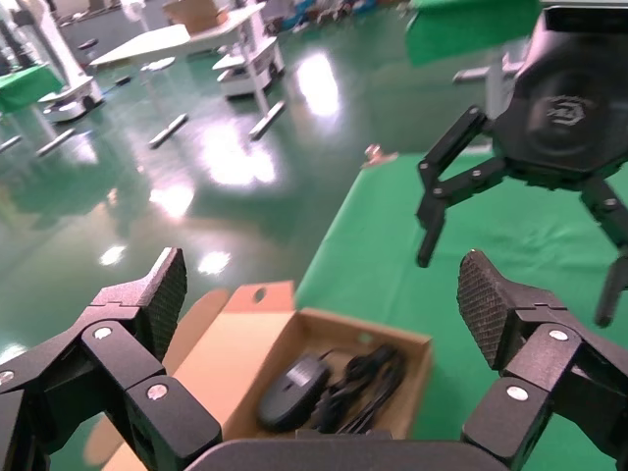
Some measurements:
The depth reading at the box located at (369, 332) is 20 in.
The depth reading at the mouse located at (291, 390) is 20 in.
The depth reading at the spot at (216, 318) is 26 in.
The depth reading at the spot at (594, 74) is 10 in.
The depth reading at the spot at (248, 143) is 114 in.
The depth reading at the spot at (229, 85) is 146 in.
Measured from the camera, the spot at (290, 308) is 22 in away.
